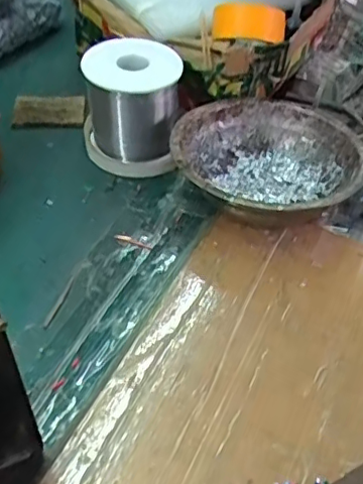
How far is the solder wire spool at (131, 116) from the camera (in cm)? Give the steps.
Endpoints: (131, 37), (131, 178)
Real size ≈ 9.8 cm
Size in pixels = 178 − 37 = 141 px
Focal length ≈ 590 px
Distance = focal length × real size ÷ size in pixels = 590 × 9.8 ÷ 141 = 41.0 cm
